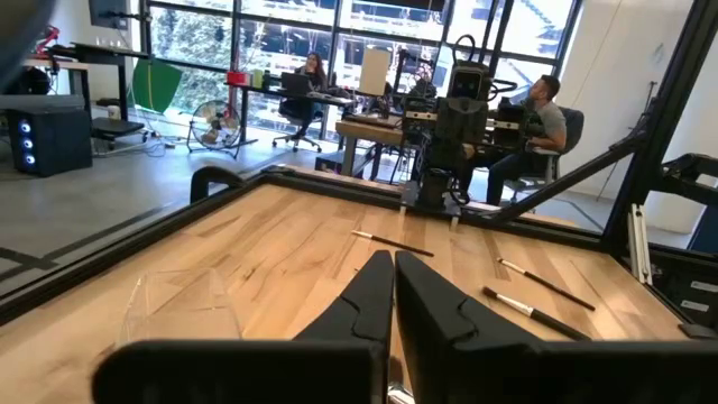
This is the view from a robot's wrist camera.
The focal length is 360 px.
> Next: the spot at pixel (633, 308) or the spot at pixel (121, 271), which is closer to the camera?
The nearer one is the spot at pixel (121, 271).
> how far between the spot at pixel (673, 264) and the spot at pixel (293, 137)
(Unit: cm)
The distance is about 371.6cm.
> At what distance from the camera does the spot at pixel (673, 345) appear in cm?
That's 3.6cm.
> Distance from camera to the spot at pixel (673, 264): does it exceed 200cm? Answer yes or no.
no
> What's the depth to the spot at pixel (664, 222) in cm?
339.1cm or so.
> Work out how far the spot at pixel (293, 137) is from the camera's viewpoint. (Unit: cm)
That's 403.4cm.
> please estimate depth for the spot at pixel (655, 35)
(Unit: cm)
It's roughly 326.5cm from the lens.
